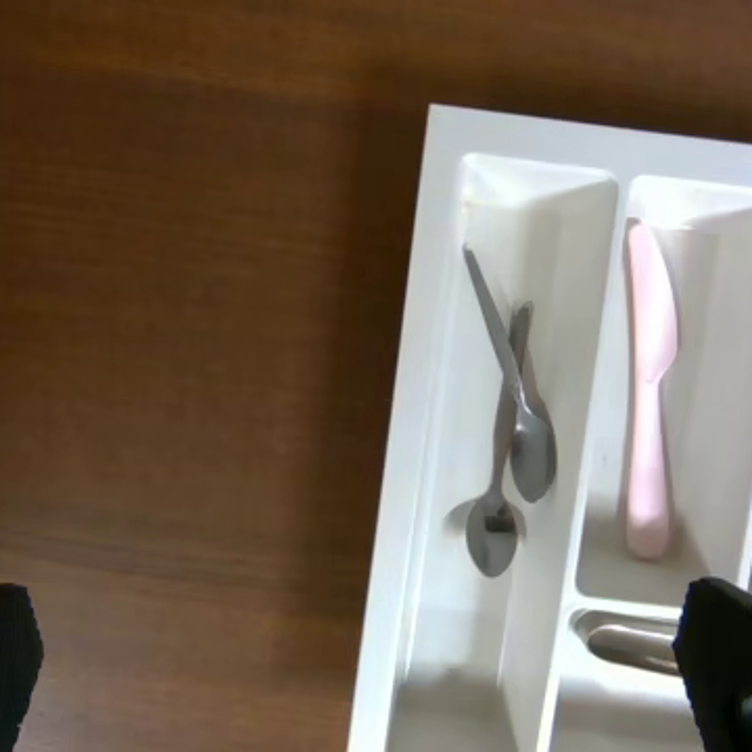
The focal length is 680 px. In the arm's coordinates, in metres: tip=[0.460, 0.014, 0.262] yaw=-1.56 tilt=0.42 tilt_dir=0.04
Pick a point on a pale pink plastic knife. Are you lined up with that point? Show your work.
Pale pink plastic knife: pixel (650, 285)
Going straight down, the gripper lands at: (368, 423)
Offset right in the picture ≈ 0.147 m
Offset up in the picture ≈ 0.074 m
Picture right, in the arm's axes = (cos(yaw), sin(yaw)) = (cos(-1.56), sin(-1.56)) = (0.011, -1.000)
Picture up, in the arm's axes = (-sin(yaw), cos(yaw)) = (1.000, 0.011)
Move = offset right * picture right + offset up * picture up = 0.147 * (0.011, -1.000) + 0.074 * (1.000, 0.011) = (0.076, -0.146) m
Goal = tip + move = (0.460, 0.014) + (0.076, -0.146) = (0.536, -0.132) m
Length of the move = sqrt(0.076^2 + (-0.146)^2) = 0.165 m
Lined up (within 0.02 m)? 0.165 >= 0.02, so no
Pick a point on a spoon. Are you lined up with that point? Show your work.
Spoon: pixel (535, 435)
Going straight down, the gripper lands at: (368, 423)
Offset right in the picture ≈ 0.086 m
Offset up in the picture ≈ -0.003 m
Picture right, in the arm's axes = (cos(yaw), sin(yaw)) = (cos(-1.56), sin(-1.56)) = (0.011, -1.000)
Picture up, in the arm's axes = (-sin(yaw), cos(yaw)) = (1.000, 0.011)
Move = offset right * picture right + offset up * picture up = 0.086 * (0.011, -1.000) + (-0.003) * (1.000, 0.011) = (-0.002, -0.086) m
Goal = tip + move = (0.460, 0.014) + (-0.002, -0.086) = (0.458, -0.072) m
Length of the move = sqrt((-0.002)^2 + (-0.086)^2) = 0.086 m
Lined up (within 0.02 m)? 0.086 >= 0.02, so no
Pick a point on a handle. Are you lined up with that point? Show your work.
Handle: pixel (646, 489)
Going straight down, the gripper lands at: (368, 423)
Offset right in the picture ≈ 0.148 m
Offset up in the picture ≈ -0.033 m
Picture right, in the arm's axes = (cos(yaw), sin(yaw)) = (cos(-1.56), sin(-1.56)) = (0.011, -1.000)
Picture up, in the arm's axes = (-sin(yaw), cos(yaw)) = (1.000, 0.011)
Move = offset right * picture right + offset up * picture up = 0.148 * (0.011, -1.000) + (-0.033) * (1.000, 0.011) = (-0.031, -0.148) m
Goal = tip + move = (0.460, 0.014) + (-0.031, -0.148) = (0.429, -0.134) m
Length of the move = sqrt((-0.031)^2 + (-0.148)^2) = 0.151 m
Lined up (within 0.02 m)? 0.151 >= 0.02, so no
